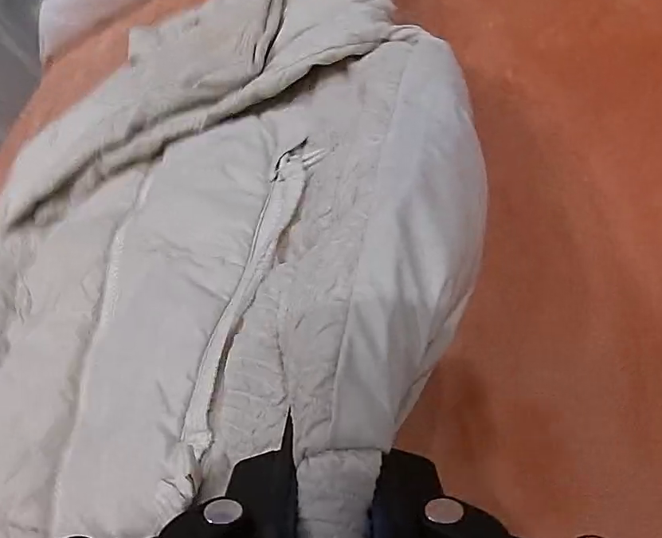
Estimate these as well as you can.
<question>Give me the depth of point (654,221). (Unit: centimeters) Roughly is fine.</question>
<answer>About 20 centimeters from the camera.</answer>
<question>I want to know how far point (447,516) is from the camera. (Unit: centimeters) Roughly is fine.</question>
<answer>Estimated at 7 centimeters.</answer>
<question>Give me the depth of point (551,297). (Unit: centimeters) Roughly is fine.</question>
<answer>21 centimeters from the camera.</answer>
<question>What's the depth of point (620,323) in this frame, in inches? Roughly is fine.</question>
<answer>7 inches or so.</answer>
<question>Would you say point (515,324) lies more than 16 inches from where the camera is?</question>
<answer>No.</answer>
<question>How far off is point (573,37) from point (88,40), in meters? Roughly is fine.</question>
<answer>Close to 1.08 meters.</answer>
